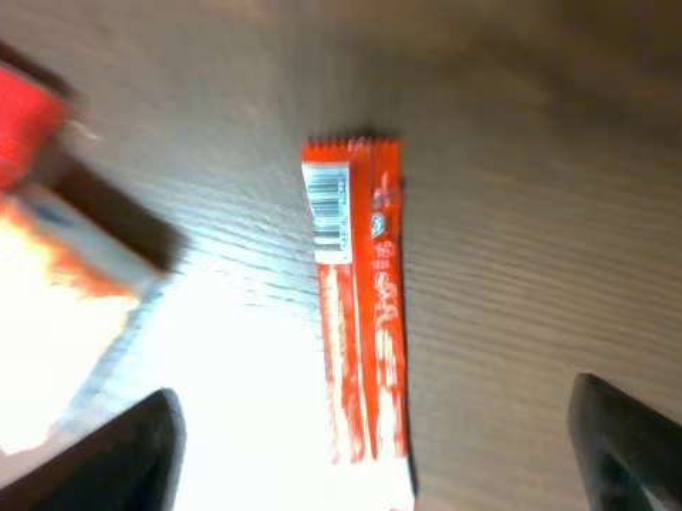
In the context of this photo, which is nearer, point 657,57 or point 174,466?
point 174,466

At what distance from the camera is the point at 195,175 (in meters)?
0.165

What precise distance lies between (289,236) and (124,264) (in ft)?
0.182

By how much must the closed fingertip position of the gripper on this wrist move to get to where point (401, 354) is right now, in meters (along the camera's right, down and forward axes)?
(0.018, 0.003, 0.082)

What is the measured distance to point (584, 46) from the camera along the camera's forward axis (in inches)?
5.81

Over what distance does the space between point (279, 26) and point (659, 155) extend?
5.45 inches

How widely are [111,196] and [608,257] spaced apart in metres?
0.183

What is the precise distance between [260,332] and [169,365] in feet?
0.129

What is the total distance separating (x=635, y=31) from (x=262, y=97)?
12.6cm

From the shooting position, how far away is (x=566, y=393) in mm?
182

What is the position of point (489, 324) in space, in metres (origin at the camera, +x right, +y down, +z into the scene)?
(0.057, 0.027, 0.175)

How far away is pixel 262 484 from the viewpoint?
0.199 meters

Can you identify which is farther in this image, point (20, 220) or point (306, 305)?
point (306, 305)

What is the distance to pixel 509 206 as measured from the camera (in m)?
0.163

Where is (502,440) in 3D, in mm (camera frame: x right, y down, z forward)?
(67, 77, 189)

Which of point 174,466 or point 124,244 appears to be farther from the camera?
point 124,244

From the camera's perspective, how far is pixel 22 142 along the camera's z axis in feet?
0.486

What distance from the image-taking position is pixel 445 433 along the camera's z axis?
7.42 inches

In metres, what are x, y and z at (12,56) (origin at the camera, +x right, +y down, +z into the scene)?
(-0.108, -0.066, 0.157)

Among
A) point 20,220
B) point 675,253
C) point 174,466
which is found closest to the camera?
point 174,466

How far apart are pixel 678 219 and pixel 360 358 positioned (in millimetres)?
128

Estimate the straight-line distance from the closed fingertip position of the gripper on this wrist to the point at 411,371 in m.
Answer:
0.091

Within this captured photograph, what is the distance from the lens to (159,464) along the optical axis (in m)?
0.083

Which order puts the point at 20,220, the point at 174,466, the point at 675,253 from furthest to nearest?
the point at 675,253 → the point at 20,220 → the point at 174,466

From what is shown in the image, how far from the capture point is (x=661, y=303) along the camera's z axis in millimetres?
170

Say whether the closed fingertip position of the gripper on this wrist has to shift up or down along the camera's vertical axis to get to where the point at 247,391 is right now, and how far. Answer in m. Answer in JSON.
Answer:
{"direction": "down", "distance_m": 0.020}

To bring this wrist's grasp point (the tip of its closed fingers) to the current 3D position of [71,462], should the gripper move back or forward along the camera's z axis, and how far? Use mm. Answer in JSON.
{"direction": "back", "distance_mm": 29}
